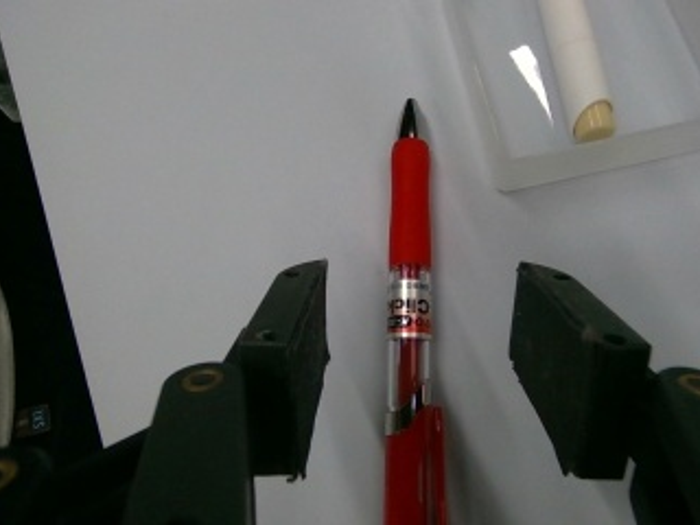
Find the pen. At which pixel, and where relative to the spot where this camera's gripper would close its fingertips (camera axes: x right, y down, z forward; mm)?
(410,272), offset (2, -4, 15)

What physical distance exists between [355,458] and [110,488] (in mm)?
74

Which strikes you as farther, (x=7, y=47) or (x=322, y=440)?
(x=7, y=47)

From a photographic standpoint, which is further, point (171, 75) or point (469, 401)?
point (171, 75)

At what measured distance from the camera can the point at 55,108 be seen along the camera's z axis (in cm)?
18.2

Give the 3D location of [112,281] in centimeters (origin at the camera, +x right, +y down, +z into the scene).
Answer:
(-7.6, 0.6, 15.5)

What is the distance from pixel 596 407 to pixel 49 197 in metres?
0.179

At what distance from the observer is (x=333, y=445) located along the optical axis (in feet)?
0.418

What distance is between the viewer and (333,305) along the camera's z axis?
13.9 centimetres

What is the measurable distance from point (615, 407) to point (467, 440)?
58 mm

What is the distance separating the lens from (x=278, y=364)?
0.071 m

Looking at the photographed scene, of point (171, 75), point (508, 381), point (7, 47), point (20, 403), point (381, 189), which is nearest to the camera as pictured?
point (508, 381)

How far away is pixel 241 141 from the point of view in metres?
0.161

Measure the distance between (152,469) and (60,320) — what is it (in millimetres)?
250

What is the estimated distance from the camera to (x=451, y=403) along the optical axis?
124 millimetres

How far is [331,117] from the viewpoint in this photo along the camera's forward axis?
0.157 m

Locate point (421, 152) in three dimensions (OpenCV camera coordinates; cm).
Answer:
(2.1, -3.2, 13.7)

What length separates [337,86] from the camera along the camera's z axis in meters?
0.160
